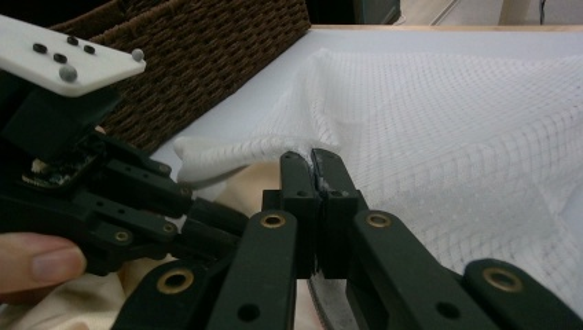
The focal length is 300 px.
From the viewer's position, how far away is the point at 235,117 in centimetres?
33.6

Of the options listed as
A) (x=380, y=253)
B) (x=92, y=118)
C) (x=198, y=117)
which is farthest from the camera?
(x=198, y=117)

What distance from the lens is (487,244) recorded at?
0.540ft

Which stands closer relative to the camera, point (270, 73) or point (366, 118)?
point (366, 118)

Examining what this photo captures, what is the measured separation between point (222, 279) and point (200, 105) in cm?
31.2

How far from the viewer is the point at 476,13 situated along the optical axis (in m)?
1.398

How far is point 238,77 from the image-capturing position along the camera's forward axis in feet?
1.224

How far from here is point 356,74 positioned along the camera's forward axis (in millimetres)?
329

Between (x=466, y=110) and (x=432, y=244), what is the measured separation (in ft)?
0.444

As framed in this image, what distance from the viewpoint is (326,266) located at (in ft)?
0.268

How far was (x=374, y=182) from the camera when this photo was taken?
0.677 ft

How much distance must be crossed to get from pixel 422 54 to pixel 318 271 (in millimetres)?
313

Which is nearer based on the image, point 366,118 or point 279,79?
point 366,118

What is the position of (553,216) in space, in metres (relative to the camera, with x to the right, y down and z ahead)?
(0.148, 0.029, 0.166)

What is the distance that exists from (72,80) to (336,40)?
359mm

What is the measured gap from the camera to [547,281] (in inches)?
5.46

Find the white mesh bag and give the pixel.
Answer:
[468,138]

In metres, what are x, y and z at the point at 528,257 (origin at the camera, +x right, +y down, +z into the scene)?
(0.124, 0.048, 0.153)
